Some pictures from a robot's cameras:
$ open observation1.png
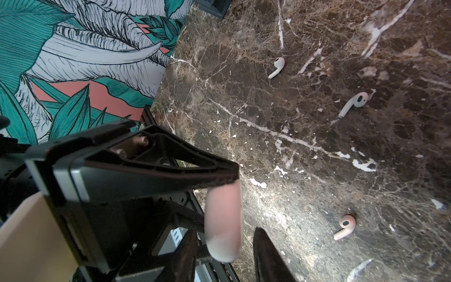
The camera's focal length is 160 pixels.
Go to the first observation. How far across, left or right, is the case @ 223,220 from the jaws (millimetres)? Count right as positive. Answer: +1
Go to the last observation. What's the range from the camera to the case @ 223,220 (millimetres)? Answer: 83
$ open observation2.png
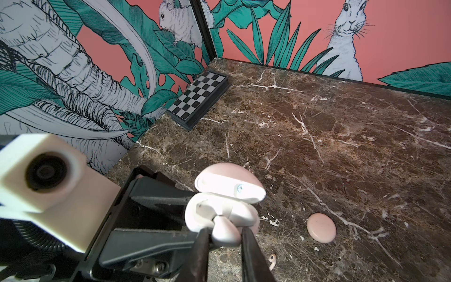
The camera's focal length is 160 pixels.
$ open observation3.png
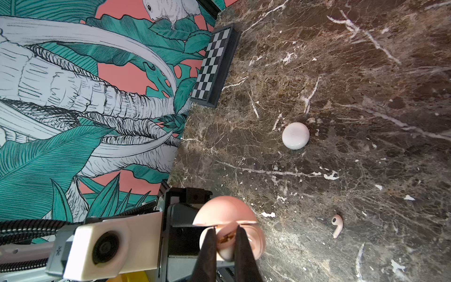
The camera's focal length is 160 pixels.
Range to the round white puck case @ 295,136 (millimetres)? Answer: 297
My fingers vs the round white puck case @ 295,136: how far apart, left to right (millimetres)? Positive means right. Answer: +139
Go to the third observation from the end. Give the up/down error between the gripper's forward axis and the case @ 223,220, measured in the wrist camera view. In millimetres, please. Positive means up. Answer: +17
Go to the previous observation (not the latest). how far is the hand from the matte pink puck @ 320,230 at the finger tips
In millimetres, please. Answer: 298
